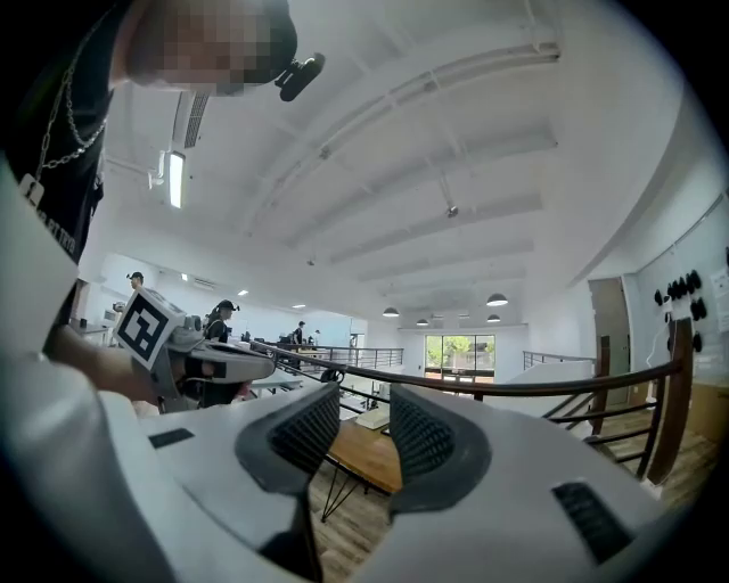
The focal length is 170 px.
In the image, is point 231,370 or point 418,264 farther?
point 418,264

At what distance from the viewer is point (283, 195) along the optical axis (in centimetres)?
234.6

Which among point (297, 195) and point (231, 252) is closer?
point (297, 195)

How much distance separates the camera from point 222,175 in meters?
1.924

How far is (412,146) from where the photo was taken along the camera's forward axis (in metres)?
1.769

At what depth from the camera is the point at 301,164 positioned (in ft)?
5.925

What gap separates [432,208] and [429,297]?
3912mm

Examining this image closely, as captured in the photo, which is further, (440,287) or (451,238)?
(440,287)

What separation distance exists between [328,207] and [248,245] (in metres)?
2.344

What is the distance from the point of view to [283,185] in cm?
211.1

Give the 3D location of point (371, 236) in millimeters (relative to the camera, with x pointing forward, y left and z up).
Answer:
(4008, -168, 1471)

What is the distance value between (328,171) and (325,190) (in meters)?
0.421

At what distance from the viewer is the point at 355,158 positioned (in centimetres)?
201.4

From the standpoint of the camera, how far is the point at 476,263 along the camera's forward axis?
441.7 cm

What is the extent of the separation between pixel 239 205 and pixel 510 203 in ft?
16.708

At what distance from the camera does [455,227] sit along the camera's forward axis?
3.162 m

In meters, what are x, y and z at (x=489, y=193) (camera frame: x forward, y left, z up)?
(2.310, -2.133, 1.793)

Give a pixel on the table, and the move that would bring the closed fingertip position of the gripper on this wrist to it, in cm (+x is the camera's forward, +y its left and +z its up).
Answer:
[369, 453], offset (52.7, -2.9, -67.2)
